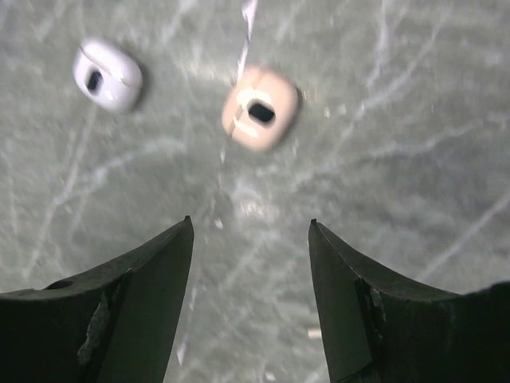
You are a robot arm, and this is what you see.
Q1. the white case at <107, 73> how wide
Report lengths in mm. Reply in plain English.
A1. Around 56 millimeters across.

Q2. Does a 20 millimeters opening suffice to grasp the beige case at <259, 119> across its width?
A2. no

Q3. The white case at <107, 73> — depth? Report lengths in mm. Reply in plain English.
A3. I'd say 234 millimeters.

